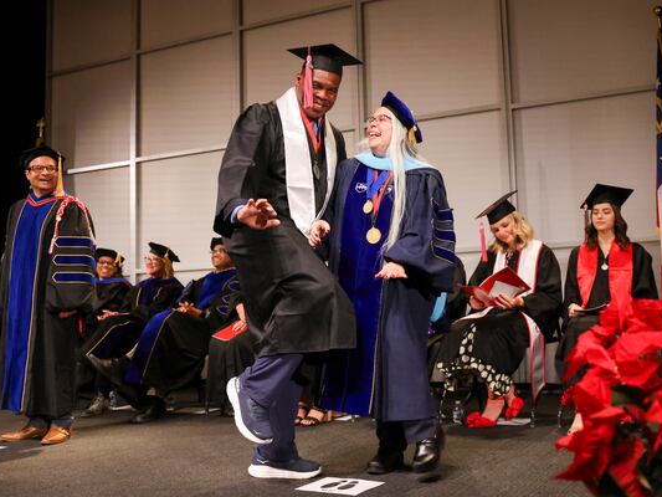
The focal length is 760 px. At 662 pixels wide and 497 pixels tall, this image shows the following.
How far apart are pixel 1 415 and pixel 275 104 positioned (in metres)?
3.75

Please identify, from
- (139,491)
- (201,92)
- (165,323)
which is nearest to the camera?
(139,491)

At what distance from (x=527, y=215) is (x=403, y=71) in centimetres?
175

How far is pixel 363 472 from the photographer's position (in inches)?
118

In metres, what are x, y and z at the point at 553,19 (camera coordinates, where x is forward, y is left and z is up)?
(6.23, -1.84, 1.90)

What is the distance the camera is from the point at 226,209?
2.79 m

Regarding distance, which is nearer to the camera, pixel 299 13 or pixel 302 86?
pixel 302 86

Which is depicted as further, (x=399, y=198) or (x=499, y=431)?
(x=499, y=431)

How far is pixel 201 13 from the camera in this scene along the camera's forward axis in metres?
7.90

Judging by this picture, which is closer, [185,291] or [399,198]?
[399,198]

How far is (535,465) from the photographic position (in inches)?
119

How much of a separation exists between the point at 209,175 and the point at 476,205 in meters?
2.82

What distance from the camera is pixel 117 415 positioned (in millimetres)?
5371

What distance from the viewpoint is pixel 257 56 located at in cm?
755

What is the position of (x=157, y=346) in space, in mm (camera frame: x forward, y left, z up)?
(5217, 1195, -670)

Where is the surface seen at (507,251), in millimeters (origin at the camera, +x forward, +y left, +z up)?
(4934, -1156, -20)

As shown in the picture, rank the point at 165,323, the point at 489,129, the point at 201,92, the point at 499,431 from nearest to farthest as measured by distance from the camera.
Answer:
the point at 499,431 → the point at 165,323 → the point at 489,129 → the point at 201,92

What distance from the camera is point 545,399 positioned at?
5571mm

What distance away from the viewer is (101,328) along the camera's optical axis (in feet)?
18.1

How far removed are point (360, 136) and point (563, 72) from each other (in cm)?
182

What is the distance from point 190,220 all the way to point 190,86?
141cm

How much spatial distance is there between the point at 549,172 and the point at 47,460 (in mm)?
4330

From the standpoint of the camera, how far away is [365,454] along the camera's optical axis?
11.4ft
